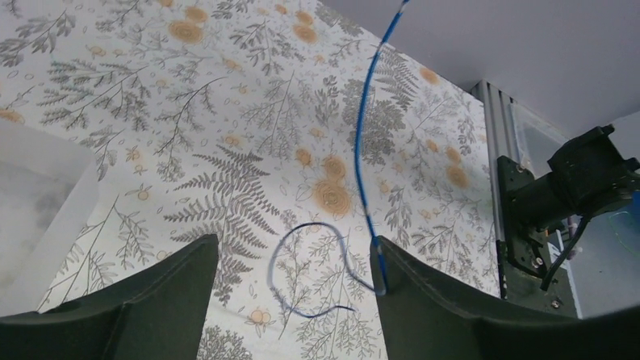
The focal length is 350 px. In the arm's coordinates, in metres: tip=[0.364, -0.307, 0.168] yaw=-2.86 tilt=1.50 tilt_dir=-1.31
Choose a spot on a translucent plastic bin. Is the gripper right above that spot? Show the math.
Translucent plastic bin: at (25, 173)
Going straight down, the gripper lands at: (221, 331)
Offset right in the picture ≈ -0.168 m
Offset up in the picture ≈ 0.096 m
Picture right, in the arm's axes = (cos(yaw), sin(yaw)) = (cos(-2.86), sin(-2.86)) = (-0.961, -0.278)
Picture up, in the arm's axes = (-sin(yaw), cos(yaw)) = (0.278, -0.961)
Move = offset right * picture right + offset up * picture up = -0.168 * (-0.961, -0.278) + 0.096 * (0.278, -0.961) = (0.188, -0.046) m
Goal = tip + move = (0.364, -0.307) + (0.188, -0.046) = (0.552, -0.353) m
Length of the move = sqrt(0.188^2 + (-0.046)^2) = 0.194 m
Lined up (within 0.02 m)? 0.194 >= 0.02, so no
